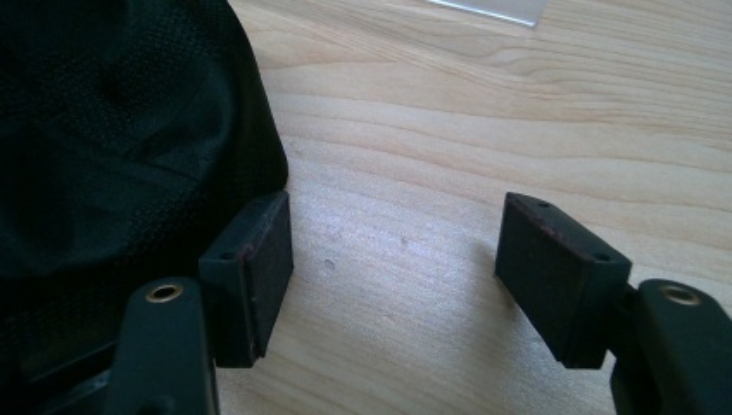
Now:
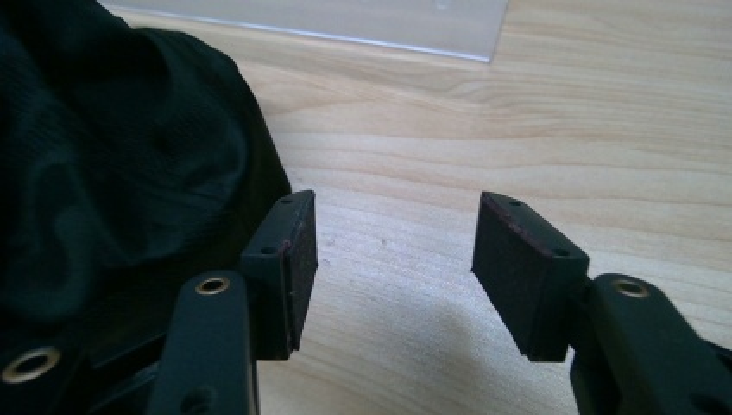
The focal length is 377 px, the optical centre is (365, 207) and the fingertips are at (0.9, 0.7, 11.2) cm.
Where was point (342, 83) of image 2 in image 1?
[355, 38]
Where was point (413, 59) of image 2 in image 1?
[442, 16]
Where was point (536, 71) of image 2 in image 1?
[589, 43]
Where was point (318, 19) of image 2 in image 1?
out of view
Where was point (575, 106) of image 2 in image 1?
[637, 89]
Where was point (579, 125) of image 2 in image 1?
[641, 112]
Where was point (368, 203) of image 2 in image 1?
[385, 190]
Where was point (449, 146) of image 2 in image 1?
[486, 125]
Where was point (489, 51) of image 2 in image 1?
[534, 14]
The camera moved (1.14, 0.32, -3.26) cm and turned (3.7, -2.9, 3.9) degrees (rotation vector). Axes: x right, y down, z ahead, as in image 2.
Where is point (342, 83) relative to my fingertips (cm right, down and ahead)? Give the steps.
Same point in image 1: (355, 38)
Lens distortion: small
Without the rotation = (355, 38) rotated by (-3.7, 2.9, -3.9) degrees = (364, 67)
Shift in x = 364 − 342 = 22 px
Pixels from centre = 364 − 365 = -1 px
Depth = (focal length × move right − pixels from centre × move ahead) / shift = (377 × 1.14 − (-1) × (-3.26)) / 22 = (429.78 − 3.26) / 22 = 426.52 / 22 = 19.4 cm
Right of the camera = (x − centre x) × depth / focal length = (342 − 365) × 19.4 / 377 = -1.2 cm
Down from the camera = (y − centre y) × depth / focal length = (83 − 207) × 19.4 / 377 = -6.4 cm
From the fingertips = (right, down, depth) − fingertips = (-1.2, -6.4, 19.4) − (0.9, 0.7, 11.2) = (-2.1, -7.1, 8.2) cm
Would closing now pinch that exact spot? no
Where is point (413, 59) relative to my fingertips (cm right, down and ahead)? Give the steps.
Same point in image 1: (442, 16)
Lens distortion: small
Without the rotation = (442, 16) rotated by (-3.7, 2.9, -3.9) degrees = (447, 39)
Shift in x = 447 − 413 = 34 px
Pixels from centre = 447 − 365 = 82 px
Depth = (focal length × move right − pixels from centre × move ahead) / shift = (377 × 1.14 − 82 × (-3.26)) / 34 = (429.78 − (-267.32)) / 34 = 697.1 / 34 = 20.5 cm
Right of the camera = (x − centre x) × depth / focal length = (413 − 365) × 20.5 / 377 = 2.6 cm
Down from the camera = (y − centre y) × depth / focal length = (59 − 207) × 20.5 / 377 = -8.0 cm
From the fingertips = (right, down, depth) − fingertips = (2.6, -8.0, 20.5) − (0.9, 0.7, 11.2) = (1.7, -8.7, 9.3) cm
Would closing now pinch that exact spot? no
